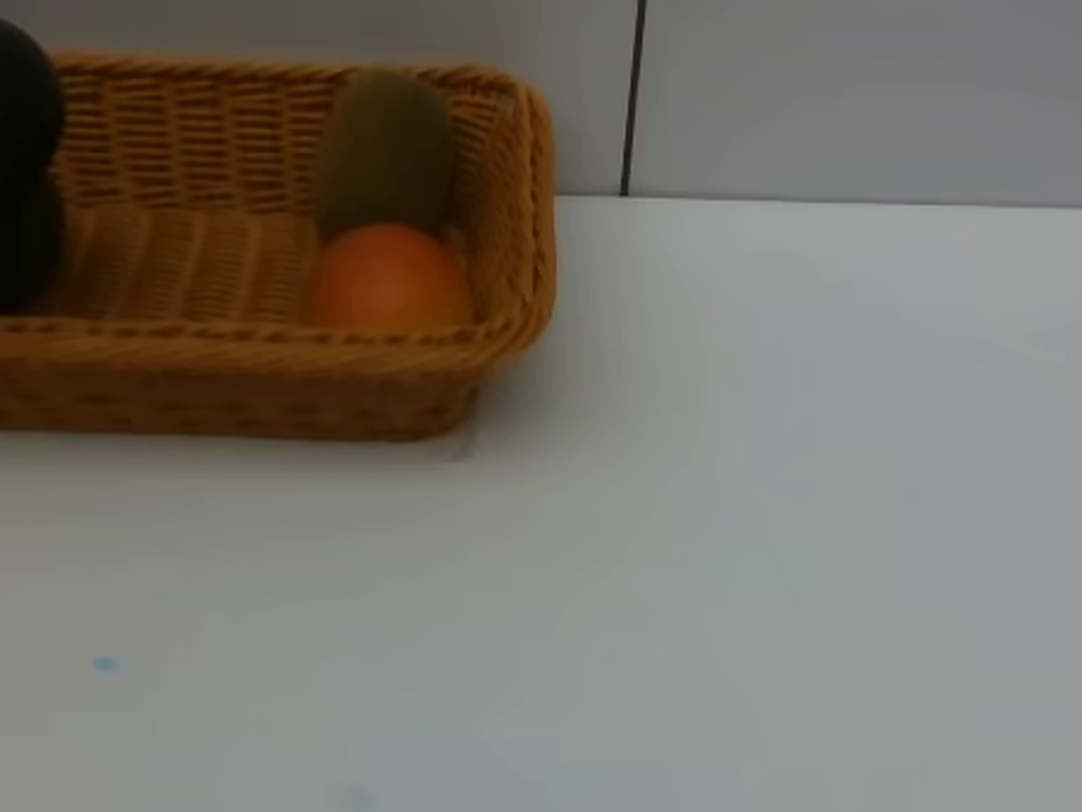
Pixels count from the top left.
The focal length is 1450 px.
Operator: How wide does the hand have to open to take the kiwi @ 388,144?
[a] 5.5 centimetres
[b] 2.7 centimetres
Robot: a
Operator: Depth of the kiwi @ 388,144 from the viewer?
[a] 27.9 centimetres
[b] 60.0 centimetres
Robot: b
